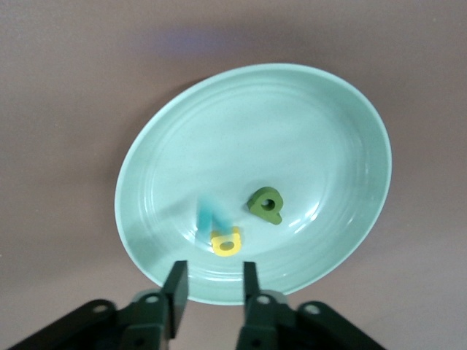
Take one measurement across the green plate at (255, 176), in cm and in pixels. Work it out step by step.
Actual size ≈ 19.3 cm
Edges: (114, 214), (390, 152)
Apparent size = sqrt((390 - 114)^2 + (214 - 152)^2) = 283 px
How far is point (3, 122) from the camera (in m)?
0.164
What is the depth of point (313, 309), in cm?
10.8
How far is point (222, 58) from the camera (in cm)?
17.2
